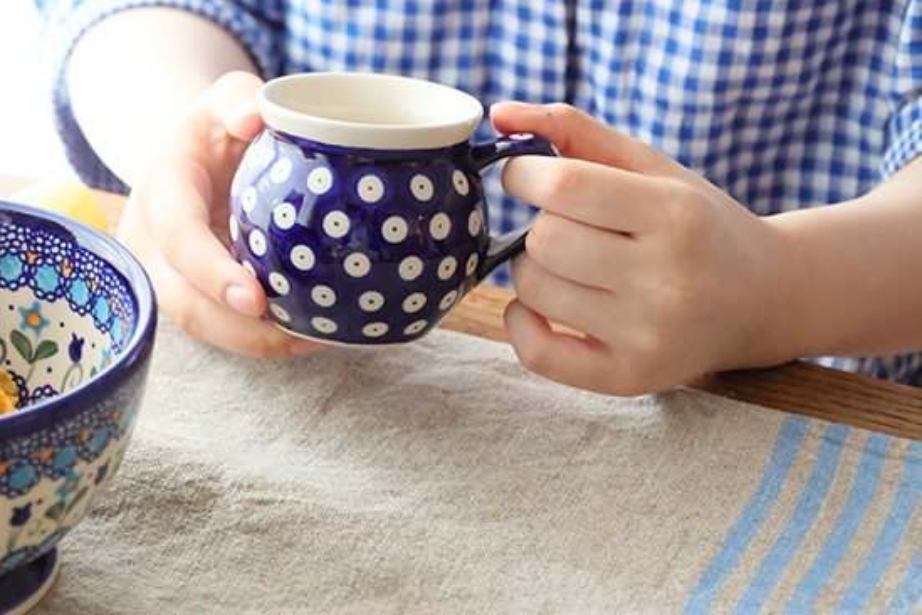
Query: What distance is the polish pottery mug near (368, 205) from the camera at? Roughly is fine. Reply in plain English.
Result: The depth of the polish pottery mug near (368, 205) is 55 centimeters.
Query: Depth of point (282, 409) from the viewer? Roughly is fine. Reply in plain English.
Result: Relative to the camera, point (282, 409) sits at a depth of 62 centimeters.
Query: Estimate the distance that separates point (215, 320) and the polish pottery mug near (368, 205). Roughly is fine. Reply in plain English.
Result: The straight-line distance between point (215, 320) and the polish pottery mug near (368, 205) is 10 centimeters.
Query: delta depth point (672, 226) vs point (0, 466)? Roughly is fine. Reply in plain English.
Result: Compared with point (0, 466), point (672, 226) is farther from the lens by 14 centimeters.
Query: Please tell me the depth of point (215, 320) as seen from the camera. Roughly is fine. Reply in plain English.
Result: In camera coordinates, point (215, 320) has a depth of 63 centimeters.
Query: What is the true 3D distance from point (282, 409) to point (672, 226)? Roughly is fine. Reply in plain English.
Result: The distance separating point (282, 409) and point (672, 226) is roughly 16 centimeters.
